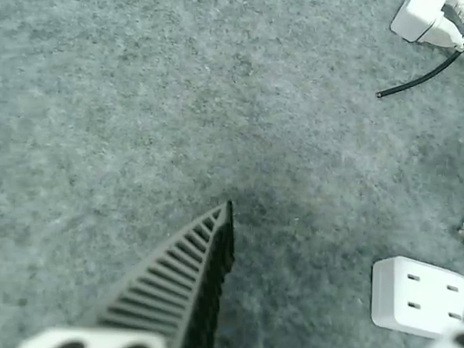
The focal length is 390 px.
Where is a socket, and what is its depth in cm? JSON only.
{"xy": [422, 295], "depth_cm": 17.4}
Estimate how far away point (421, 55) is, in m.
0.280
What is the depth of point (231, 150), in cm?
19.3
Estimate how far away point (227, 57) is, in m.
0.217
